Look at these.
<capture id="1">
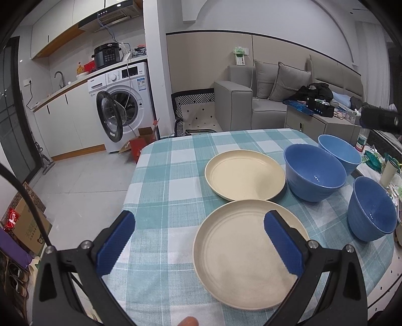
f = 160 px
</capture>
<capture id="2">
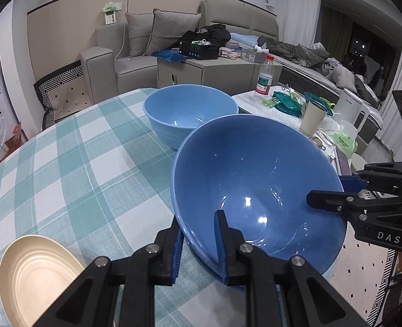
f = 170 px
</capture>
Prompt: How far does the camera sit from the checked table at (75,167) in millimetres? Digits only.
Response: 272

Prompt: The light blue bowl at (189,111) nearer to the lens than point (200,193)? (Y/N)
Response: N

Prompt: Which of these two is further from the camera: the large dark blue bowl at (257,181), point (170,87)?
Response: point (170,87)

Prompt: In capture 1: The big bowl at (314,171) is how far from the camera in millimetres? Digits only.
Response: 324

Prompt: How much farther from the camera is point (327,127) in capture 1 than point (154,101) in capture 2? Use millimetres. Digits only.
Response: 309

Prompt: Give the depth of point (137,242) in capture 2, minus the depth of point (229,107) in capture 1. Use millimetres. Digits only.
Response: -1005

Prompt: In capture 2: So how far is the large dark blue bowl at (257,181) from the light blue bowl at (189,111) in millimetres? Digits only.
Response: 226

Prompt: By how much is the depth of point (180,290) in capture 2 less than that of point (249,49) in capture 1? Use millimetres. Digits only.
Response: 1259

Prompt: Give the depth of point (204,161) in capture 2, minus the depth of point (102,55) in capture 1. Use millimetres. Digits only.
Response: -780

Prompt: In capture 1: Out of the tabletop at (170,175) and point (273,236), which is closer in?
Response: point (273,236)

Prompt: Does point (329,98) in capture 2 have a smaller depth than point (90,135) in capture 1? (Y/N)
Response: Y

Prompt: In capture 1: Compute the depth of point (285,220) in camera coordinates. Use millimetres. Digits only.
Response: 246

